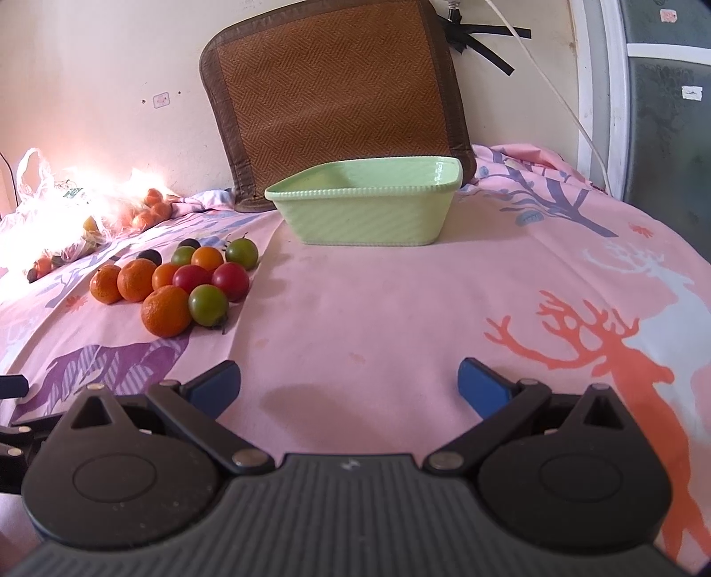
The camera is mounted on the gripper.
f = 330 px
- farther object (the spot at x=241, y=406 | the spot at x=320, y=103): The spot at x=320, y=103.
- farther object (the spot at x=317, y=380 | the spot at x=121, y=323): The spot at x=121, y=323.
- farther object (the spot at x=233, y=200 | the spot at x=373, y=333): The spot at x=233, y=200.
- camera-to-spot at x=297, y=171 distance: 20 inches.
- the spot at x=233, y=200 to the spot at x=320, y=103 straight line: 8 inches.
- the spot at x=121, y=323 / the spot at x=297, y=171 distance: 14 inches.
